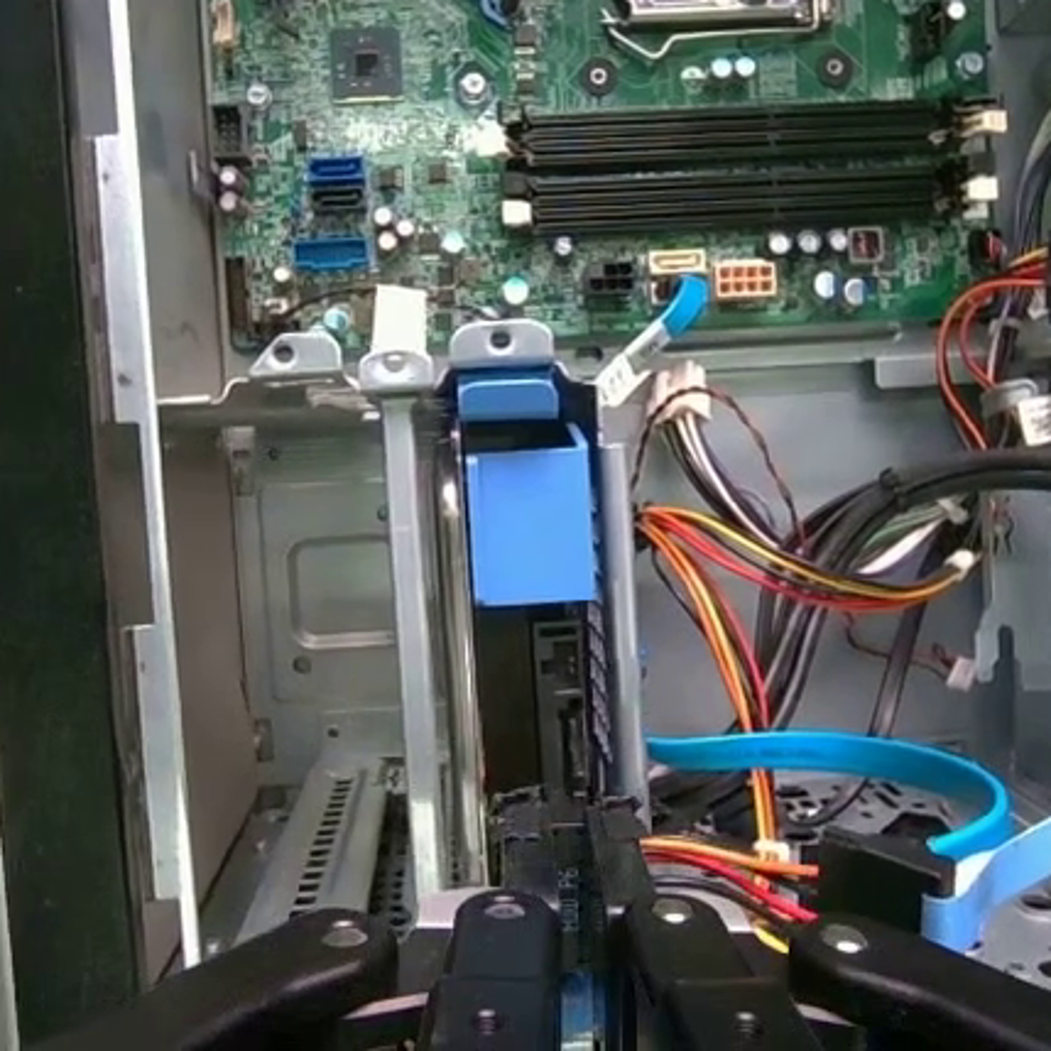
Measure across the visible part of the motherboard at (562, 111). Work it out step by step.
Actual size ≈ 23.9 cm
Edge pixels: (214, 111), (998, 111)
Size in the image = 998 - 214 = 784 px
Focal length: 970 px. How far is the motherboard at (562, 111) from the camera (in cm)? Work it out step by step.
Depth = focal length * actual size / size in the image = 970 * 23.9 / 784 = 29.6 cm
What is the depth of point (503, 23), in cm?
30.2
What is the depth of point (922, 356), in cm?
31.6
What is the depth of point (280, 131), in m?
0.30
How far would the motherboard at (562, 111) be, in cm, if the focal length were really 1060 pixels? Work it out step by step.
Depth = focal length * actual size / size in the image = 1060 * 23.9 / 784 = 32.3 cm
